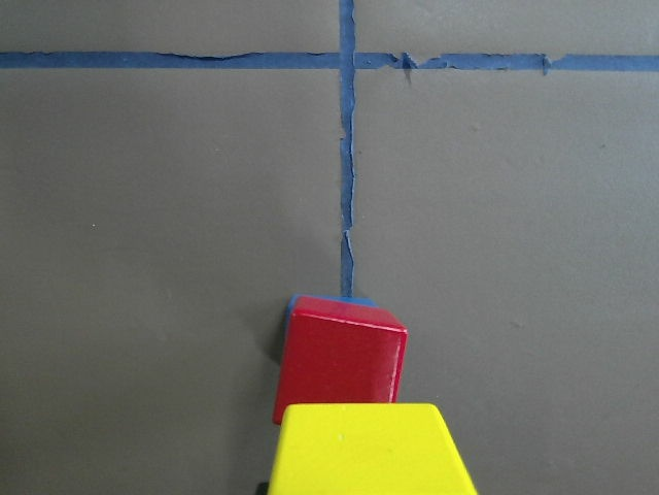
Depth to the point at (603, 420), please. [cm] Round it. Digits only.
31
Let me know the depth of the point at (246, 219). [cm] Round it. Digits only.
30
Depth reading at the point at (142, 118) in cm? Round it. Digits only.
29
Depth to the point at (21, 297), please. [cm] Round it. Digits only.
29
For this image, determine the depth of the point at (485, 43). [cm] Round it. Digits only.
30
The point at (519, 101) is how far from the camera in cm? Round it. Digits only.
30
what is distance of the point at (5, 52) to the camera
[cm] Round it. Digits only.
29
